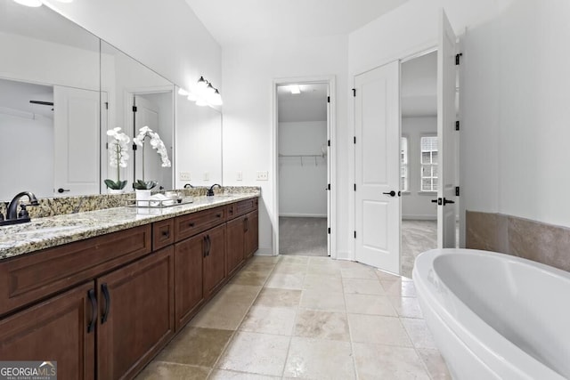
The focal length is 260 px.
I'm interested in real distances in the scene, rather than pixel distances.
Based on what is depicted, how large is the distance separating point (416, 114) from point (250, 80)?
4.55 m

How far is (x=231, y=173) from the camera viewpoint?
3.54 metres

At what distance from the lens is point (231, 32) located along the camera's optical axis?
10.6 ft

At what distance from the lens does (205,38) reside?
312 cm

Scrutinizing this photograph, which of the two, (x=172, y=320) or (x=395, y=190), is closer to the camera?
(x=172, y=320)

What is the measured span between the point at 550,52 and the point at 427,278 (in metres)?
1.44

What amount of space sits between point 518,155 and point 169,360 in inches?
98.4

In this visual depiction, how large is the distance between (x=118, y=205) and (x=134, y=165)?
34cm

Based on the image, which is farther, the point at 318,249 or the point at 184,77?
the point at 318,249

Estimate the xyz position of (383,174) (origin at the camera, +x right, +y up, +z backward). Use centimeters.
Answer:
(111, 17, -288)

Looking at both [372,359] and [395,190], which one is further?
[395,190]

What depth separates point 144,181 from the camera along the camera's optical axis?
6.80ft

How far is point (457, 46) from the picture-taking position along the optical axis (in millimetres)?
2193

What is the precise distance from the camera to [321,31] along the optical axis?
320 cm

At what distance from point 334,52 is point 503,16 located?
1.79 metres

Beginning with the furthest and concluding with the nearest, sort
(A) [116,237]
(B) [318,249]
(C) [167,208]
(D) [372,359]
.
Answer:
(B) [318,249] > (C) [167,208] > (D) [372,359] > (A) [116,237]

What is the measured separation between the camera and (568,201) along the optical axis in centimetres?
131

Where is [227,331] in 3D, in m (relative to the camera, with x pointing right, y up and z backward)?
(-0.39, -0.95, -1.72)

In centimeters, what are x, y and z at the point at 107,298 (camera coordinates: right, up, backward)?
(-71, -44, -103)

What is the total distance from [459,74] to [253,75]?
2.37 meters

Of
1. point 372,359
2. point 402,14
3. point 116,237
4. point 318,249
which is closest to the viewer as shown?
point 116,237

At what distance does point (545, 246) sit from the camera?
1.42 metres

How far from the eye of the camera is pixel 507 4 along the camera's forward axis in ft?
5.94
